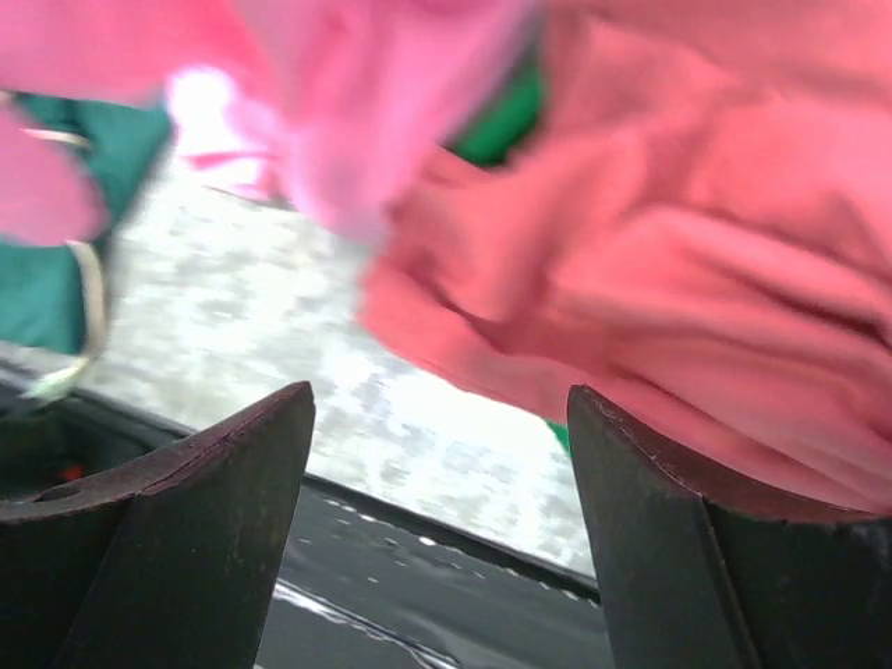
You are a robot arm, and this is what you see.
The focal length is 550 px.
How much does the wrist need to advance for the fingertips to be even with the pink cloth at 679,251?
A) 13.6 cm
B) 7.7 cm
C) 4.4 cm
C)
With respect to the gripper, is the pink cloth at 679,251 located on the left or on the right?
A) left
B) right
B)
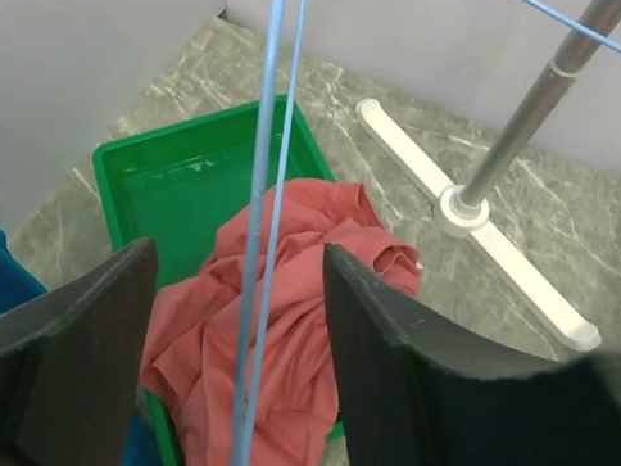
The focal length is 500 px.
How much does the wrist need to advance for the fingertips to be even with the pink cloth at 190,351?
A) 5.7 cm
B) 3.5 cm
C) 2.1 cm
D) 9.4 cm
D)
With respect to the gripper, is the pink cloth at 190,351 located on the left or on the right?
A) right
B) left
B)
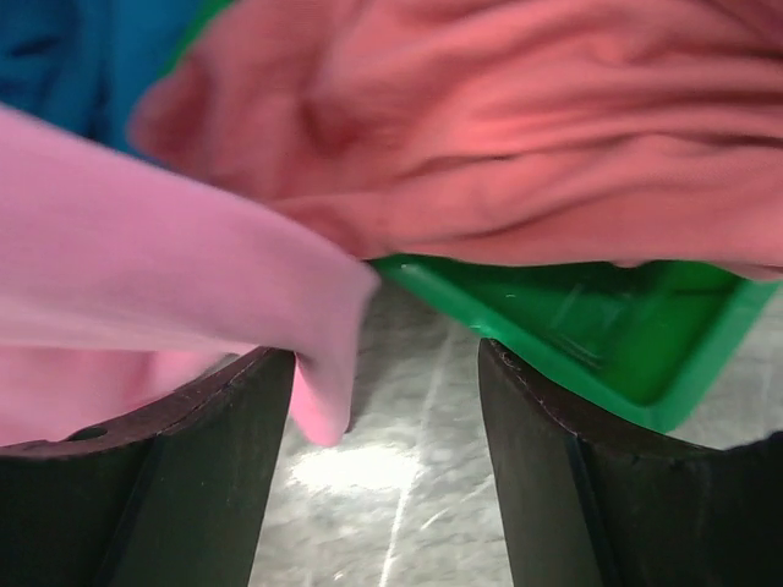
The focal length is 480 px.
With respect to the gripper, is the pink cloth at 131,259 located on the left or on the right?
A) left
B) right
A)
